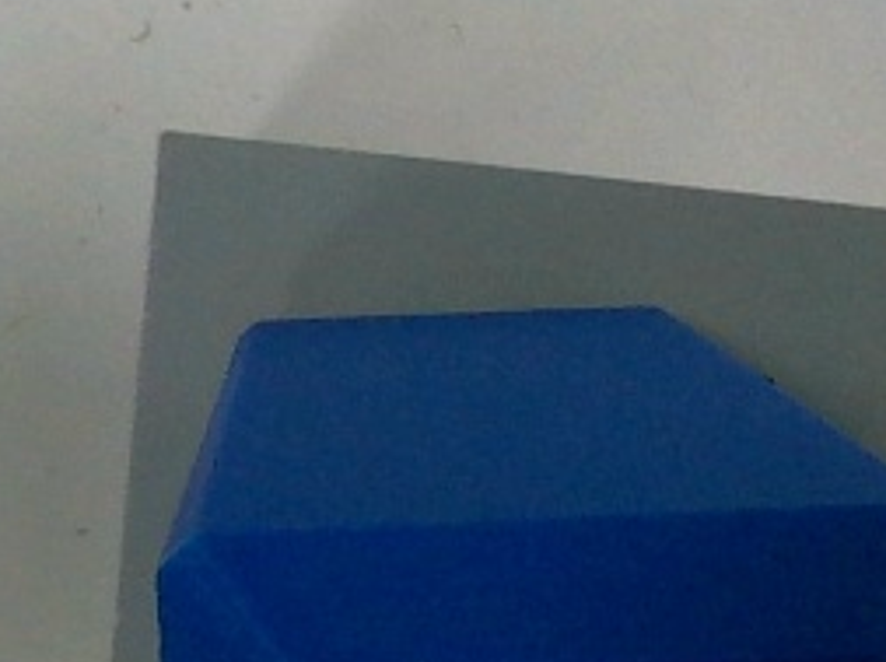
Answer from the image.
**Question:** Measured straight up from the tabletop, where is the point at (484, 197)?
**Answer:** 72 mm

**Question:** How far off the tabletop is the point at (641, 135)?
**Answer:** 0 mm

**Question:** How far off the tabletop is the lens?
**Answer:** 222 mm

